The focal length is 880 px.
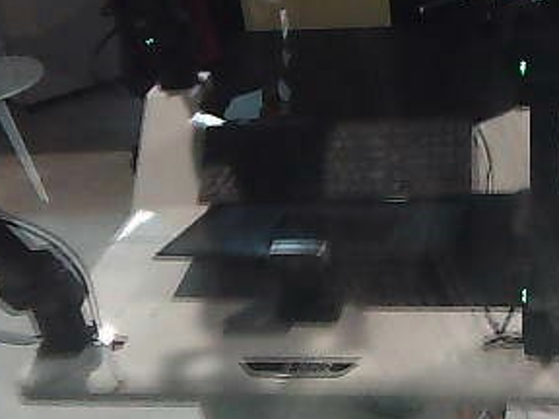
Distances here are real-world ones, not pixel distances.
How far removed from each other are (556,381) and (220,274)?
0.526m

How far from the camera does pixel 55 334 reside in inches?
46.48

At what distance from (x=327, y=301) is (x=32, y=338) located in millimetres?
393

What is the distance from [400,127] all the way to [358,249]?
28.6 cm

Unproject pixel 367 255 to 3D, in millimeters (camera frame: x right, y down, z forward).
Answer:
(117, 61, 1185)

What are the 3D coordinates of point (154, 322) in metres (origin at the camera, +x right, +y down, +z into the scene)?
(-0.167, 0.154, 1.221)

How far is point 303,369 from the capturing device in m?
1.080

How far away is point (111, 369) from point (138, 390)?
0.202 feet

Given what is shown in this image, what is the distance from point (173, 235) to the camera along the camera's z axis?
1.421 m

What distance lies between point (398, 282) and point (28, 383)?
48.7 centimetres

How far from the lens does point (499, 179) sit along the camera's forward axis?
137.6 cm

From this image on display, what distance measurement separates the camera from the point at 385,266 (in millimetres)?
1187

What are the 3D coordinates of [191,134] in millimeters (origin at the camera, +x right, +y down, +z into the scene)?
(-143, -123, 1528)

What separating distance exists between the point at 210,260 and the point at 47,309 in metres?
0.247

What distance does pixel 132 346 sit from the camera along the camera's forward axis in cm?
118.4

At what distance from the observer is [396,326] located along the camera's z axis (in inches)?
44.27

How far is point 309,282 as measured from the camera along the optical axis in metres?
1.198

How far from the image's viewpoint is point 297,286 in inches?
47.34
